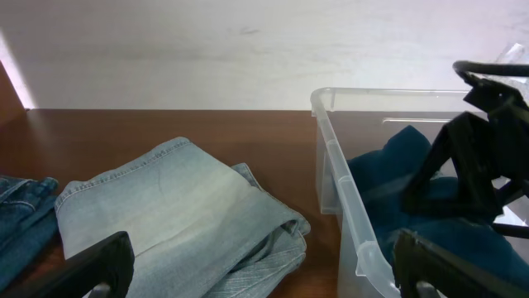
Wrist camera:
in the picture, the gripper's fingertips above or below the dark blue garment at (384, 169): below
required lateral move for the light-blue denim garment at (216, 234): left
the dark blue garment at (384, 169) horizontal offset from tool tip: right by 131 mm
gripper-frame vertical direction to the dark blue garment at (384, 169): down
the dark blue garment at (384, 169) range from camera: 295 mm
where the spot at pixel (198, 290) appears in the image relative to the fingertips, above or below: below
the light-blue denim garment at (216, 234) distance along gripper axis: 130 mm
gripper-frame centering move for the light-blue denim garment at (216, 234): left by 48 mm and down by 120 mm
